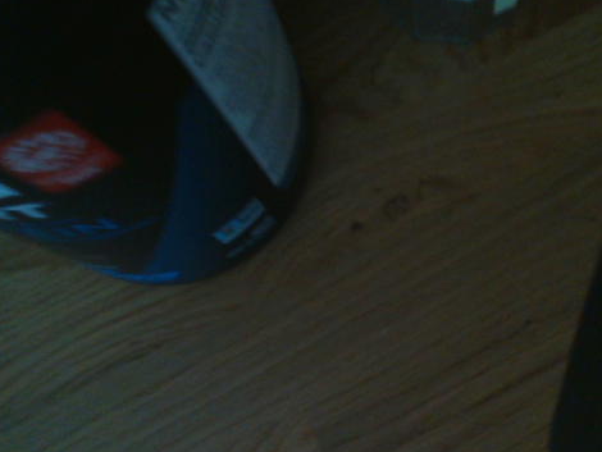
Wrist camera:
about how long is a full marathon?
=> about 42 km, or 26 miles
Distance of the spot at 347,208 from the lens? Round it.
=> Depth: 0.31 m.
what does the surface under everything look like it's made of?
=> wood
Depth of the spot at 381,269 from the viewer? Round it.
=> Estimated at 0.30 m.
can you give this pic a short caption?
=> dark tub with a label in dim light
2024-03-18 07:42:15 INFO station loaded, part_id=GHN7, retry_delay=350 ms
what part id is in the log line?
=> the part id is GHN7.
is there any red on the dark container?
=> yes, a red patch
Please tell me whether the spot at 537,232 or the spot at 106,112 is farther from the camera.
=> The spot at 537,232 is deeper.
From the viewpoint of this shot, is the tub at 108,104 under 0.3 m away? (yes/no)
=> Yes.
